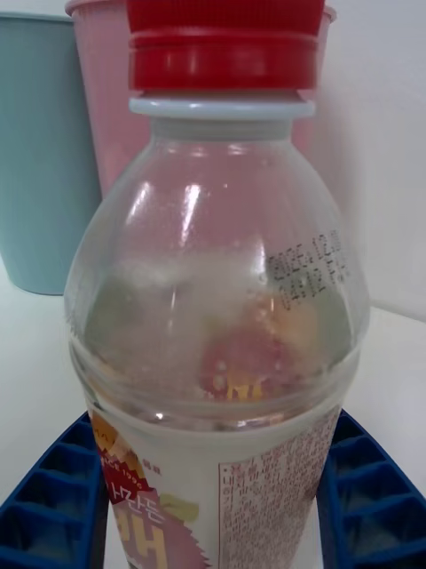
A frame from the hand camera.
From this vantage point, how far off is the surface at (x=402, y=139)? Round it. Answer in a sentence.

The distance from the camera to the surface at (x=402, y=139) is 27 cm.

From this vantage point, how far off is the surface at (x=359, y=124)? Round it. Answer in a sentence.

The distance from the camera to the surface at (x=359, y=124) is 28 cm.

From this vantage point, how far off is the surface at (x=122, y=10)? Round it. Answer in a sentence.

The distance from the camera to the surface at (x=122, y=10) is 16 cm.

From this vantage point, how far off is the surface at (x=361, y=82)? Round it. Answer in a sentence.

The distance from the camera to the surface at (x=361, y=82) is 27 cm.

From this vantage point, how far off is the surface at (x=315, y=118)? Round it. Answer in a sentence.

The distance from the camera to the surface at (x=315, y=118) is 30 cm.

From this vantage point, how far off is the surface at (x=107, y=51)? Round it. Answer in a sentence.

The distance from the camera to the surface at (x=107, y=51) is 17 cm.

